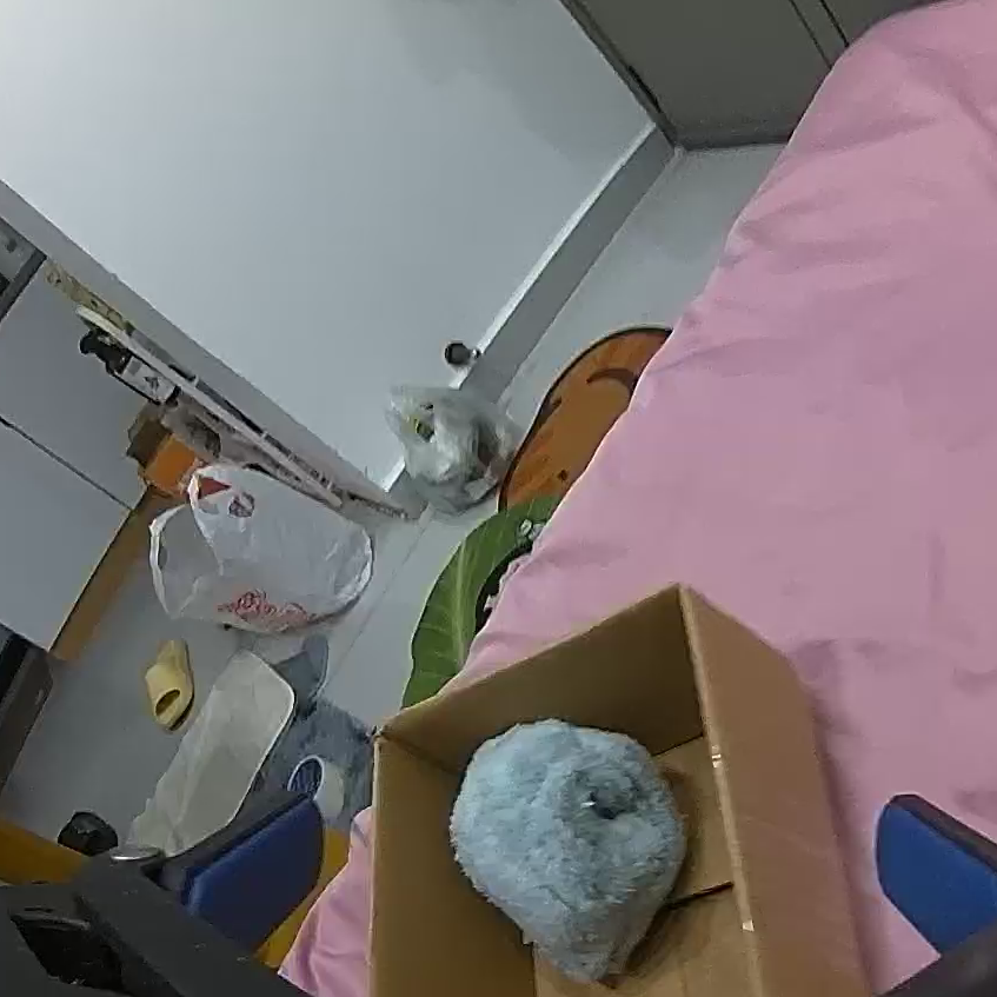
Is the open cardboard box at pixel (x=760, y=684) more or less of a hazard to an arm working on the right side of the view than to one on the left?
More
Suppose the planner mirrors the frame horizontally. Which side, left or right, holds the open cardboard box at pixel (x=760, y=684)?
Left
